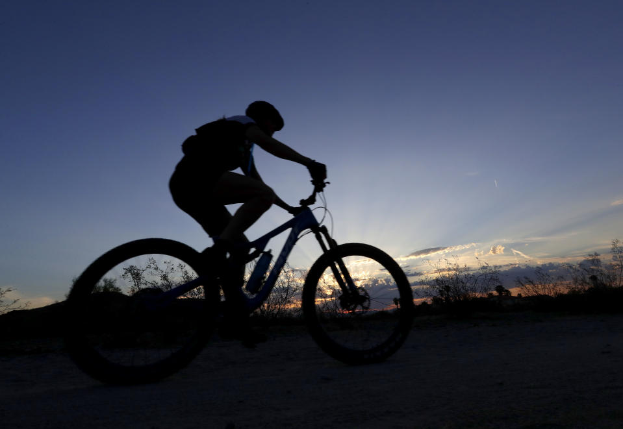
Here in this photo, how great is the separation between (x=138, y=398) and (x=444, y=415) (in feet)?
5.52

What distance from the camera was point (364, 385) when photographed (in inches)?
89.3

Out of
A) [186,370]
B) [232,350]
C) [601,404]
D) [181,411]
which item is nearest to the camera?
[601,404]

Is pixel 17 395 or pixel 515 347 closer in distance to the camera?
pixel 17 395

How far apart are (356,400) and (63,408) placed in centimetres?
153

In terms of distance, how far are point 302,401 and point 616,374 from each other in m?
1.69

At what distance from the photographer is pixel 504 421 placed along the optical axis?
1435 millimetres

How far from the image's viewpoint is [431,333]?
17.2 ft

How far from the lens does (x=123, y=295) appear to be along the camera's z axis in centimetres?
281

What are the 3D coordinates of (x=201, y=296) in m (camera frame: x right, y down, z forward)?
(-0.90, 0.67, 3.13)

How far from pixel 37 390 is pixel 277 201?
2275 millimetres

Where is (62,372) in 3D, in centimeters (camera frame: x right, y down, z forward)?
(-219, 138, 335)

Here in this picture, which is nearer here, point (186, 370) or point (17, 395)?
point (17, 395)

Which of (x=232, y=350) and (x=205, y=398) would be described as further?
(x=232, y=350)

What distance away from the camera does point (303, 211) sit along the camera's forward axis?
3525 millimetres

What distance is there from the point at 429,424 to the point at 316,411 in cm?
53

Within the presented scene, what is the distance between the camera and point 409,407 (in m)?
1.70

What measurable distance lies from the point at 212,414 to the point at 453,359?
2058mm

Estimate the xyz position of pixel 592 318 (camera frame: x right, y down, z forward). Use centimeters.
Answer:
(442, 165, 602)

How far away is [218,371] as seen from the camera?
3.09 meters

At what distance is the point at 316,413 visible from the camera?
5.61 feet

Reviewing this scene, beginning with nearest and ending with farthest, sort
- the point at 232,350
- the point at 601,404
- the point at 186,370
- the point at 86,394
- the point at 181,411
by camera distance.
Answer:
the point at 601,404, the point at 181,411, the point at 86,394, the point at 186,370, the point at 232,350

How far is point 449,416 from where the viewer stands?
1536mm
